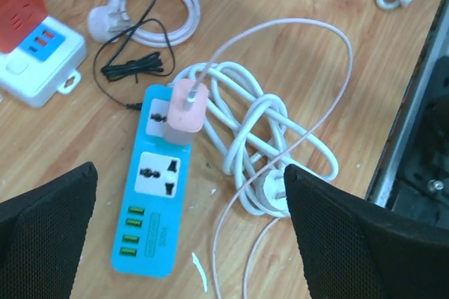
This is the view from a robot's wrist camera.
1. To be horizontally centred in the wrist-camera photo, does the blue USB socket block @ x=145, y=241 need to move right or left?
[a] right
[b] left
[a] right
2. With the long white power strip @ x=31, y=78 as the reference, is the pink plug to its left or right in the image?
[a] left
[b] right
[b] right
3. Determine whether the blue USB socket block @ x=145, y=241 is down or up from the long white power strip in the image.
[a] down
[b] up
[a] down
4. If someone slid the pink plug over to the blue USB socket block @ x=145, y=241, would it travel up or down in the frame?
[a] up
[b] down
[b] down
